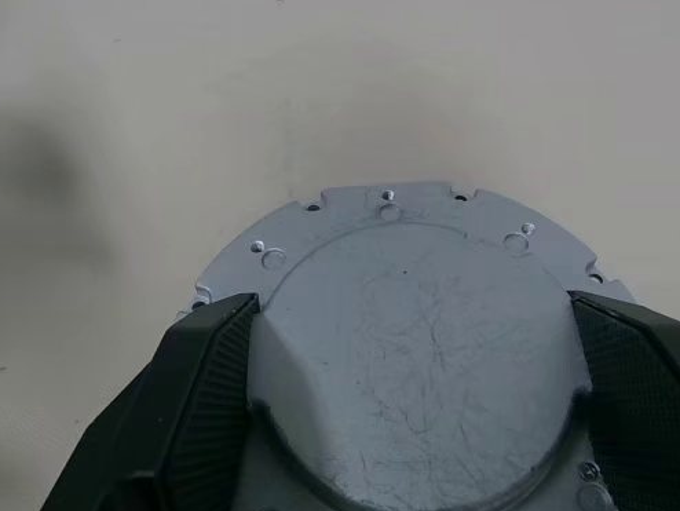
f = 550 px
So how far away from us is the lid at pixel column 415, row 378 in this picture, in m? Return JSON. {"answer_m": 0.088}
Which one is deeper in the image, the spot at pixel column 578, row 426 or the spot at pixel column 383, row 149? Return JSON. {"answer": "spot at pixel column 383, row 149"}
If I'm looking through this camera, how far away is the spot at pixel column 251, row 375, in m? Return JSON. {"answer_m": 0.089}
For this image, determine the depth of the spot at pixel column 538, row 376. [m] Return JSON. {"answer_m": 0.088}
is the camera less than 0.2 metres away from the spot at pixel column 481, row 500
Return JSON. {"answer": true}
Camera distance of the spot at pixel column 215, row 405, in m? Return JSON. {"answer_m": 0.074}
